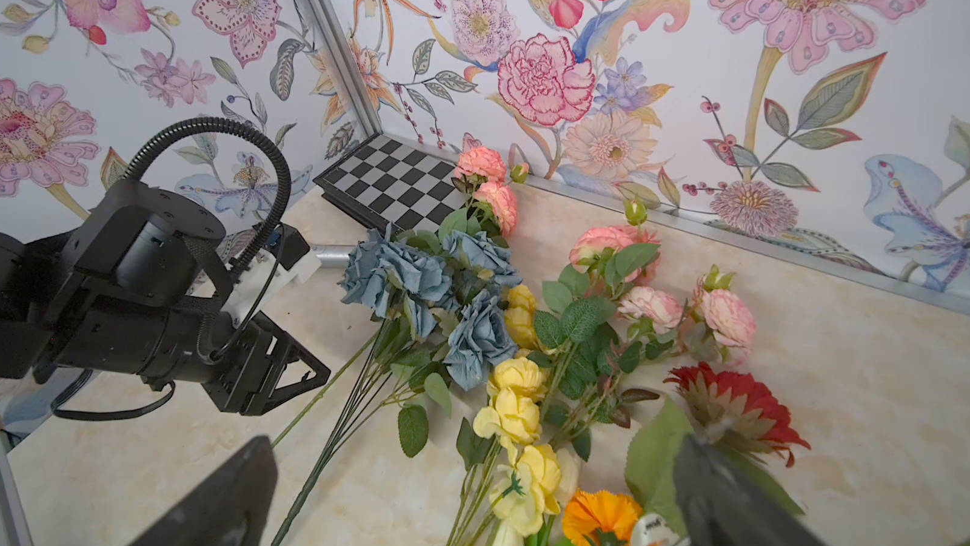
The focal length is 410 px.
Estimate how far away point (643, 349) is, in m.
0.414
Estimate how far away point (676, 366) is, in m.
0.434
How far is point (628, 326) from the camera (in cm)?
44.6
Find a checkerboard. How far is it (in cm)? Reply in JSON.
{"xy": [388, 183], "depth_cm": 70.7}
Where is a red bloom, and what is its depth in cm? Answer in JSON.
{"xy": [736, 408], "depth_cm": 33.7}
